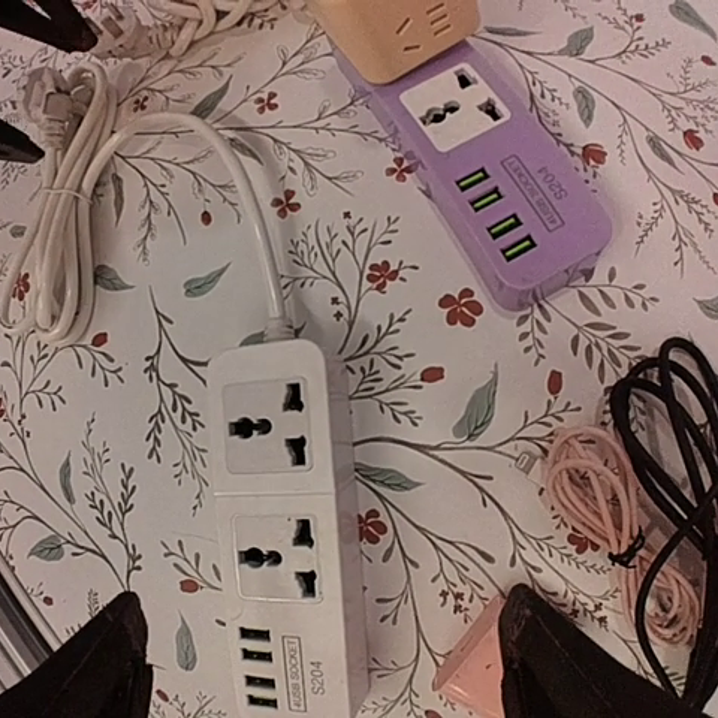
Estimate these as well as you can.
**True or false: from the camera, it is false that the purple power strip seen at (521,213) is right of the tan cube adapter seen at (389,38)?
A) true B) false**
B

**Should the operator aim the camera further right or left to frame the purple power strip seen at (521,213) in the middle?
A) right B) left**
A

